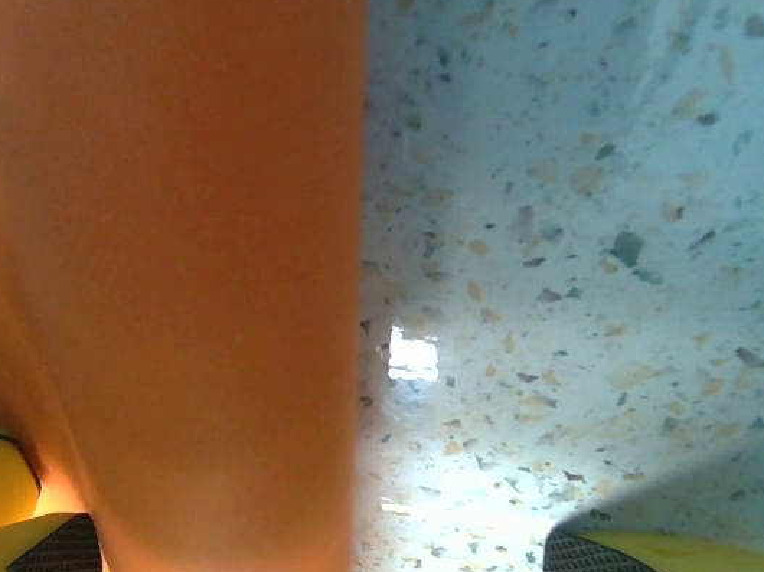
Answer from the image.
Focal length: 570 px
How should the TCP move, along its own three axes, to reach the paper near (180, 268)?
2.0 centimeters left, 4.8 centimeters up and 0.2 centimeters back from the fingertips.

